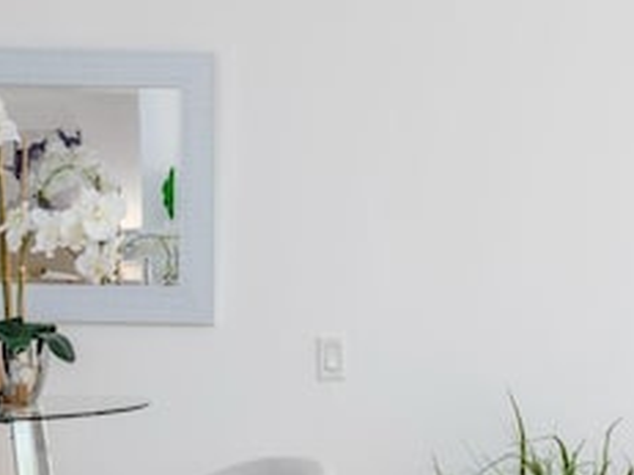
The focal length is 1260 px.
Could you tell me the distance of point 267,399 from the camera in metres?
3.28

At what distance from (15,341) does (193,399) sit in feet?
3.04

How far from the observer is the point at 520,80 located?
3.37 metres

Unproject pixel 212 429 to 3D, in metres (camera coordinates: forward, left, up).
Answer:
(3.27, 0.27, -0.51)

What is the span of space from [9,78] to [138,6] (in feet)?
1.27

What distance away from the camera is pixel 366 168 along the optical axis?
131 inches

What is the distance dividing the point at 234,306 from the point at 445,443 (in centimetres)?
66

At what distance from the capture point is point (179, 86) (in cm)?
329

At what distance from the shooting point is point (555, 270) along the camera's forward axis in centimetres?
334

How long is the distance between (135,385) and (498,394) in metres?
0.95

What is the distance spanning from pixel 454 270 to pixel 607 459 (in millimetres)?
624

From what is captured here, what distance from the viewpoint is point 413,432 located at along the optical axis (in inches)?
130

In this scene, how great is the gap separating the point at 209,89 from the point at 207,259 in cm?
44

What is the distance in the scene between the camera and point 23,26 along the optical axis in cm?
331

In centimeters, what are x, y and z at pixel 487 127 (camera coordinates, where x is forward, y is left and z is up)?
(336, -44, 29)

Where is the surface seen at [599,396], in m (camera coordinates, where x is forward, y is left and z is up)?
(3.33, -0.74, -0.42)

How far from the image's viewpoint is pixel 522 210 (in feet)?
11.0

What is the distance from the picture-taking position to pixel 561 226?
3352mm
